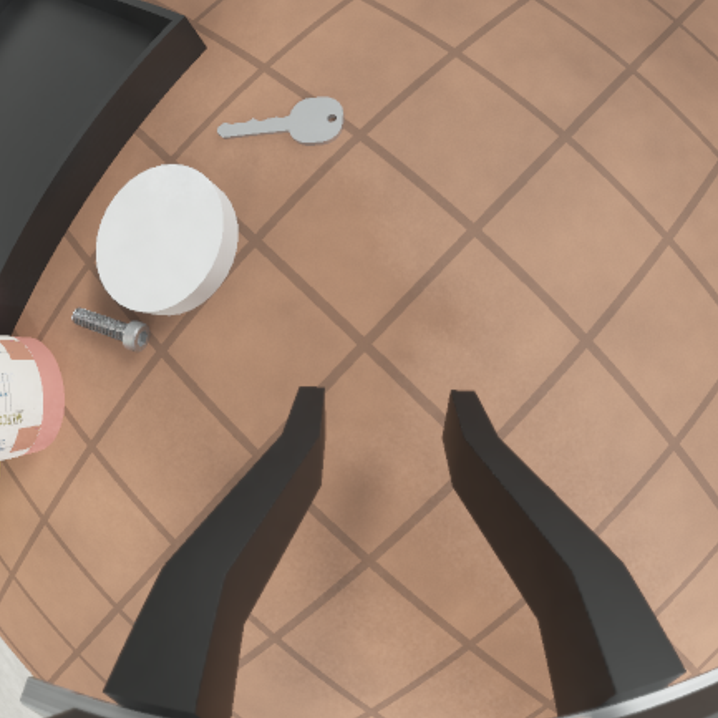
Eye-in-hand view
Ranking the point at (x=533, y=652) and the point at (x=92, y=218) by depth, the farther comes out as the point at (x=92, y=218).
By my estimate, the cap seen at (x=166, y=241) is 16 cm from the camera.
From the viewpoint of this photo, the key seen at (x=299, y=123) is 17 cm away.
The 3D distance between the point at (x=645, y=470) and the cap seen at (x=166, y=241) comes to 21 cm.
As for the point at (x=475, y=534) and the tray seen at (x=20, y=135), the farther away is the tray seen at (x=20, y=135).
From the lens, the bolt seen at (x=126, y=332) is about 16 cm away.
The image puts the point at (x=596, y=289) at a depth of 16 cm.
